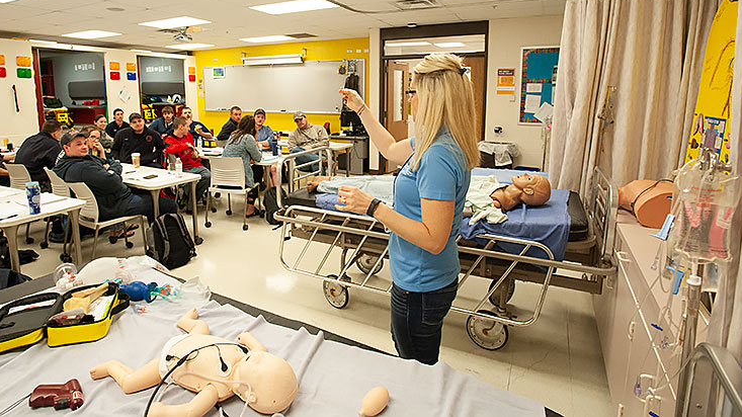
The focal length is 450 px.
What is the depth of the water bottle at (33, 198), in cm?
328.7
